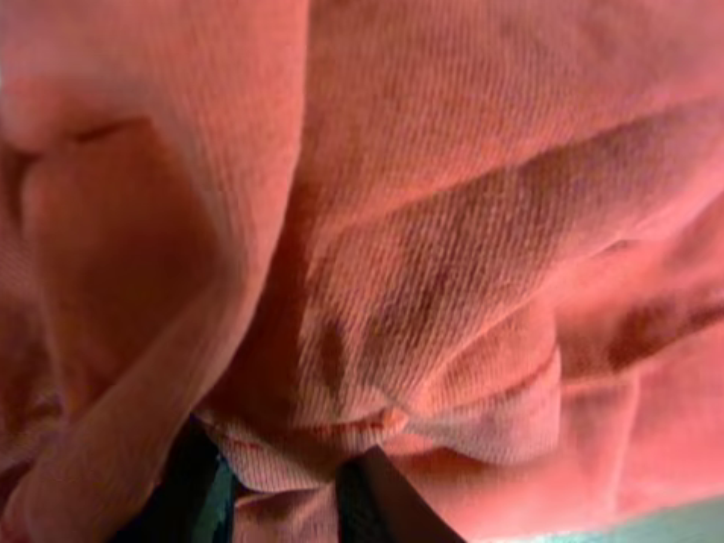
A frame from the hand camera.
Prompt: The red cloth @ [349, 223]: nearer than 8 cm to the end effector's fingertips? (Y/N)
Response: Y.

